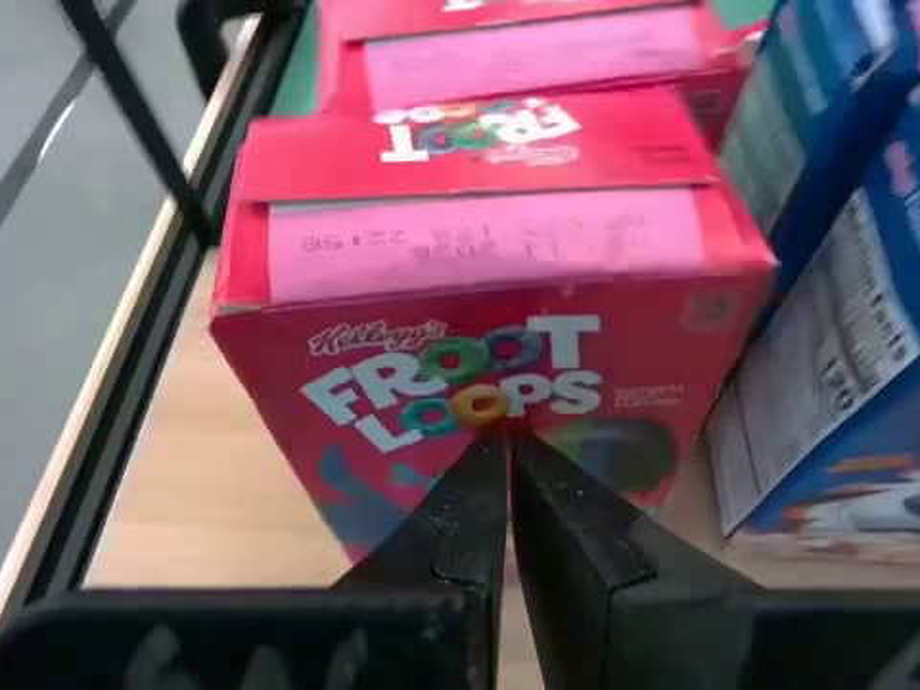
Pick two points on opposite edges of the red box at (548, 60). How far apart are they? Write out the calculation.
True size ~ 7.0 cm
Opposite edges: (321, 42), (744, 77)
Size in the image = sqrt((744 - 321)**2 + (77 - 42)**2) = 424 px
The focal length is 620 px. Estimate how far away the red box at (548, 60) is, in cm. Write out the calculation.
Distance from the camera = focal length * true size / size in the image = 620 * 7.0 / 424 = 10.2 cm
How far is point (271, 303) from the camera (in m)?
0.076
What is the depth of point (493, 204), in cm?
8.1
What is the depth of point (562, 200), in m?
0.081
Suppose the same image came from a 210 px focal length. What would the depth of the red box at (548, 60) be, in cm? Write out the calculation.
Distance from the camera = focal length * true size / size in the image = 210 * 7.0 / 424 = 3.5 cm
